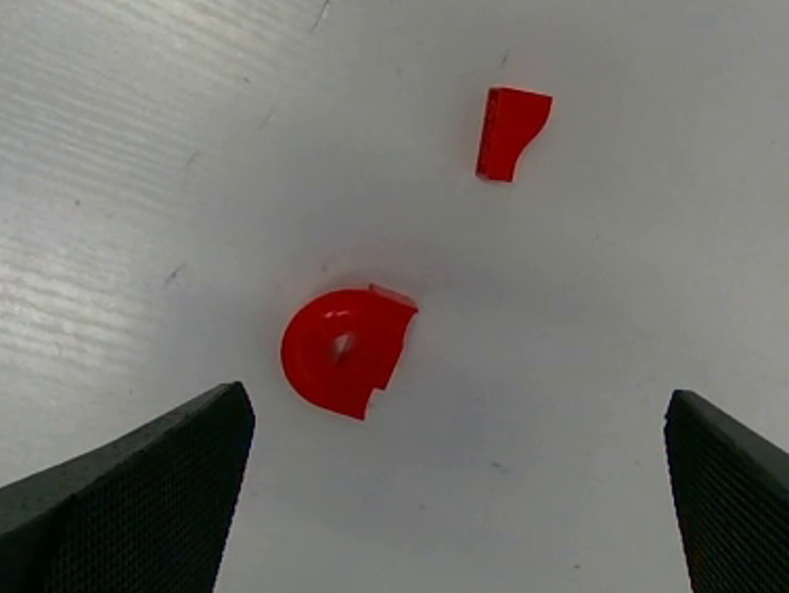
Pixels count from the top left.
After the tiny red lego @ (509, 130) and the red half-disc lego @ (344, 350) trade places, the red half-disc lego @ (344, 350) ends up on which side of where it started in the image, left or right?
Right
As the camera sees it, on which side, right or left, is the red half-disc lego @ (344, 350) free to be touched without a sideways swipe also catching the tiny red lego @ (509, 130)?
Left
